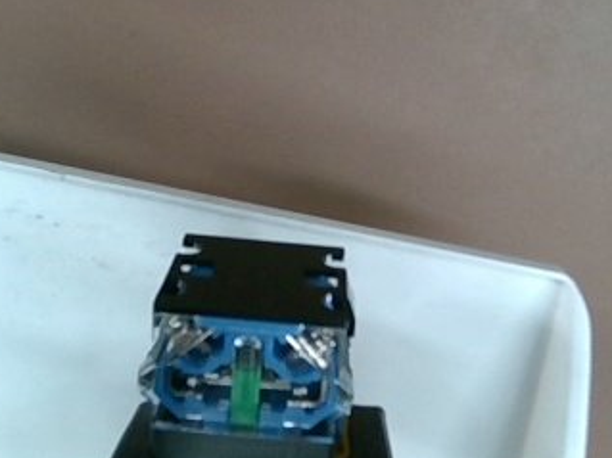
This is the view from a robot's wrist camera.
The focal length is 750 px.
Estimate the real-world distance between the point located at (246, 359) and the spot at (284, 48). (in centimeters)

Approximately 24 cm

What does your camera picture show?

It shows a small black, blue and clear mechanical or electrical-looking part with a green strip, in front of a white tray-like surface with a brown background.

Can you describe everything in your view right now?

A small block-shaped part with a black top, a blue and clear body and a green strip down its front is near the bottom of the view, with black pieces at its lower sides. Behind it is a white surface with a raised edge and a rounded corner on the right. Beyond that edge is a plain brown area.

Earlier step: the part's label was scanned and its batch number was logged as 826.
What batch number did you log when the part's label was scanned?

The batch number logged was 826.

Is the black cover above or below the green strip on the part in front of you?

The black cover is above the green strip.

